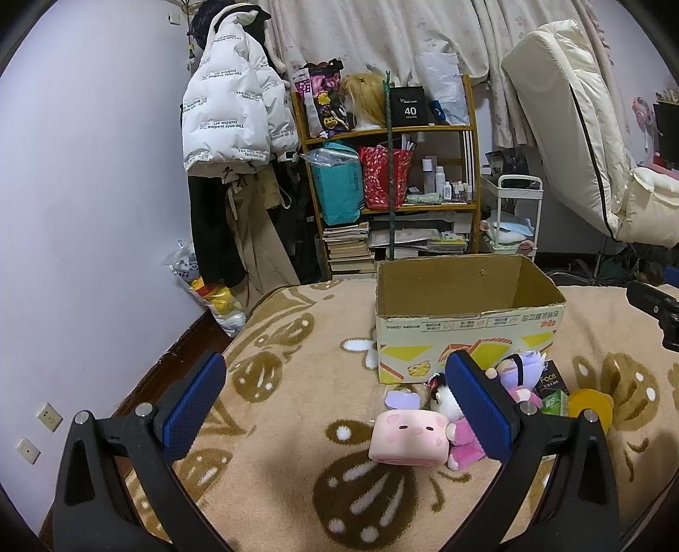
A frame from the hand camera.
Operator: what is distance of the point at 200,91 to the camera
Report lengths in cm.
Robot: 58.6 cm
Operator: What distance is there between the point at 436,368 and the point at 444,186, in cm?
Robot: 93.8 cm
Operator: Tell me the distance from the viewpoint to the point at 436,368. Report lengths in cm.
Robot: 29.1 cm
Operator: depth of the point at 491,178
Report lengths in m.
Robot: 0.854 m
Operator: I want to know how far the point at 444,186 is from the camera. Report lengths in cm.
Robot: 100.9 cm
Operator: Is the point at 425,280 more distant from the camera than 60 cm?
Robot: no
